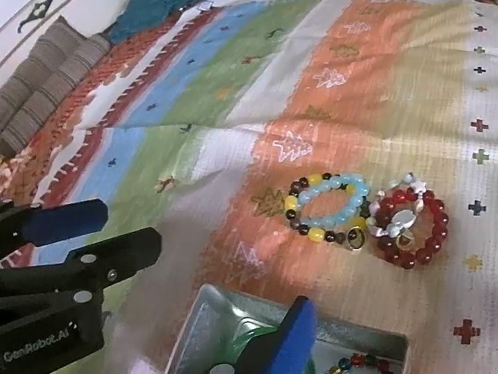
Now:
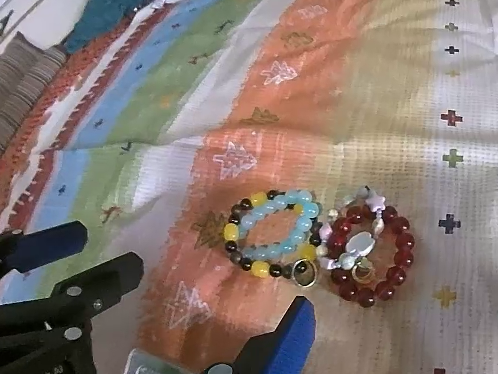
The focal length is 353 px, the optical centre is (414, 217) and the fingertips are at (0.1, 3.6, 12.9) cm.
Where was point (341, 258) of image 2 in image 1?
[388, 227]
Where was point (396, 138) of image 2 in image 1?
[435, 137]
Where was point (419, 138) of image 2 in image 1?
[453, 139]
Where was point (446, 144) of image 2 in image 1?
[476, 145]
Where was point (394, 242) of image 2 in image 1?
[431, 219]
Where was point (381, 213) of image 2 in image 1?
[422, 195]
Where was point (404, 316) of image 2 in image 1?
[439, 277]
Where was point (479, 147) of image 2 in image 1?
out of view
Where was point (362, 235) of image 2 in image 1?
[404, 212]
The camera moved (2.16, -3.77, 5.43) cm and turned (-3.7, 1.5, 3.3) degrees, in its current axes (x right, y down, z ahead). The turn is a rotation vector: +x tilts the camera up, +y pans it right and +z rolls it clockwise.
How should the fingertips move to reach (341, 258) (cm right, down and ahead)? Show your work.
Match in image 1: (388, 227)
Lens distortion: small
Corrected for the turn = (388, 227) rotated by (3.7, -1.5, -3.3) degrees = (379, 206)
Disparity in y = 206 - 258 = -52 px
Pixels from centre = 206 - 217 = -11 px
Depth = (focal length * move down - pixels from centre * move ahead) / disparity = (353 * (-3.77) - (-11) * 5.43) / (-52) = (-1330.81 - (-59.73)) / (-52) = -1271.08 / (-52) = 24.4 cm
Right of the camera = (x - centre x) * depth / focal length = (341 - 414) * 24.4 / 353 = -5.0 cm
Down from the camera = (y - centre y) * depth / focal length = (258 - 217) * 24.4 / 353 = 2.8 cm
Offset = (right, down, depth) - fingertips = (-5.0, 2.8, 24.4) - (0.1, 3.6, 12.9) = (-5.1, -0.8, 11.5) cm
Between the fingers? no
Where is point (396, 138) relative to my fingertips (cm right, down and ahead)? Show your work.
Match in image 1: (435, 137)
Lens distortion: small
Corrected for the turn = (435, 137) rotated by (3.7, -1.5, -3.3) degrees = (421, 112)
Disparity in y = 112 - 138 = -26 px
Pixels from centre = 112 - 217 = -105 px
Depth = (focal length * move down - pixels from centre * move ahead) / disparity = (353 * (-3.77) - (-105) * 5.43) / (-26) = (-1330.81 - (-570.15)) / (-26) = -760.66 / (-26) = 29.3 cm
Right of the camera ~ -1.4 cm
Down from the camera ~ -6.7 cm
Offset = (right, down, depth) - fingertips = (-1.4, -6.7, 29.3) - (0.1, 3.6, 12.9) = (-1.5, -10.3, 16.4) cm
Between the fingers? no
